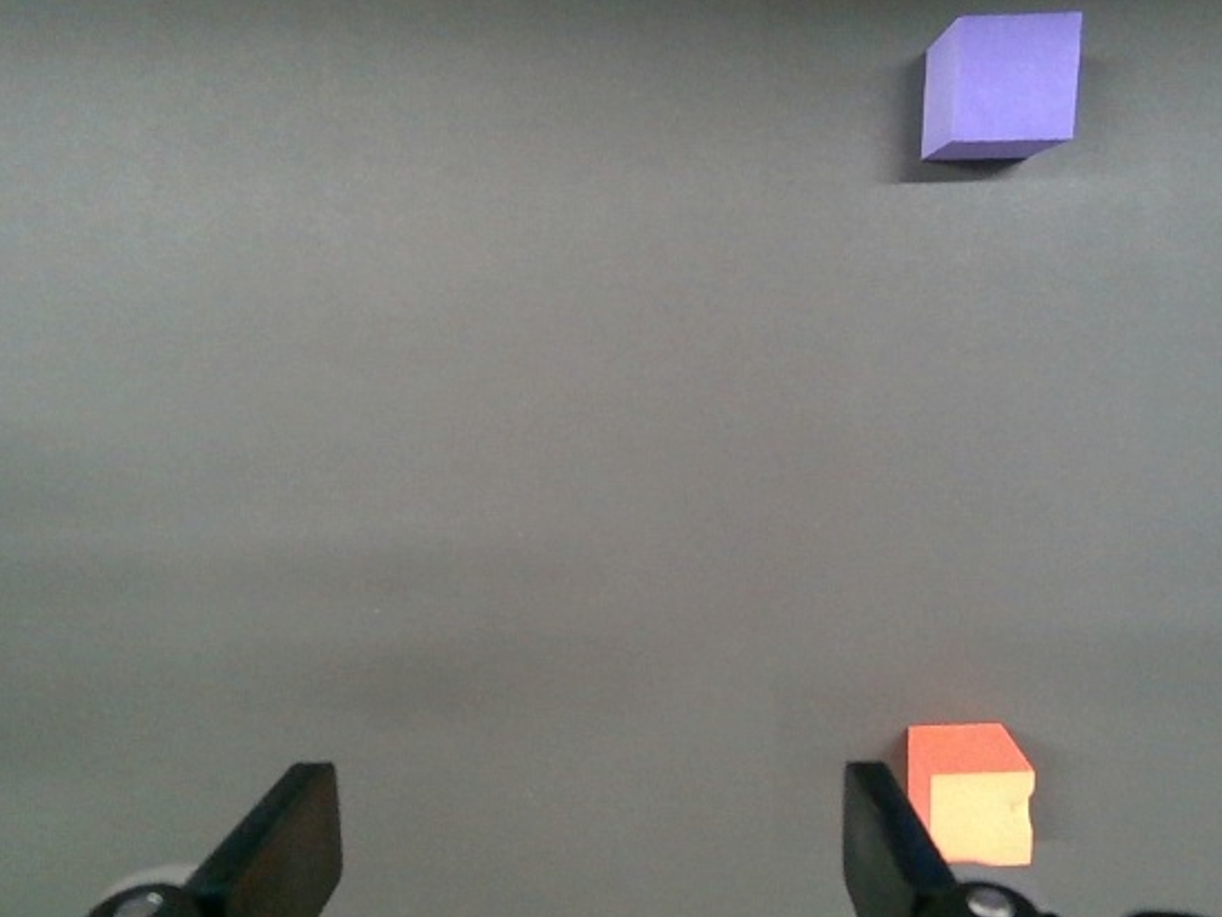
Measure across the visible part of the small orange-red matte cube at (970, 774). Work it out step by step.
Physical size ≈ 8.4 cm
Opposite edges: (970, 724), (970, 864)
Size in pixels = 864 − 724 = 140 px
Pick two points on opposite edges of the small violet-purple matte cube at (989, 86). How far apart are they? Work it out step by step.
Physical size ≈ 7.6 cm
Opposite edges: (924, 86), (1078, 86)
Size in pixels = 1078 − 924 = 154 px
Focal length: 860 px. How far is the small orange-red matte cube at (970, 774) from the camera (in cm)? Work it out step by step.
Depth = focal length × physical size ÷ size in pixels = 860 × 8.4 ÷ 140 = 51.6 cm
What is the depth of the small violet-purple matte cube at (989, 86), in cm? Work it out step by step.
Depth = focal length × physical size ÷ size in pixels = 860 × 7.6 ÷ 154 = 42.4 cm
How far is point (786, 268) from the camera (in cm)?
51.2
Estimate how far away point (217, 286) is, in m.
0.538
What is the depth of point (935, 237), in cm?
50.2
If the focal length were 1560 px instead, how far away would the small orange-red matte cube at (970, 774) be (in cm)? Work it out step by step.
Depth = focal length × physical size ÷ size in pixels = 1560 × 8.4 ÷ 140 = 93.6 cm
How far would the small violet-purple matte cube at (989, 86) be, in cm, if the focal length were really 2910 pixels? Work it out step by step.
Depth = focal length × physical size ÷ size in pixels = 2910 × 7.6 ÷ 154 = 143.6 cm
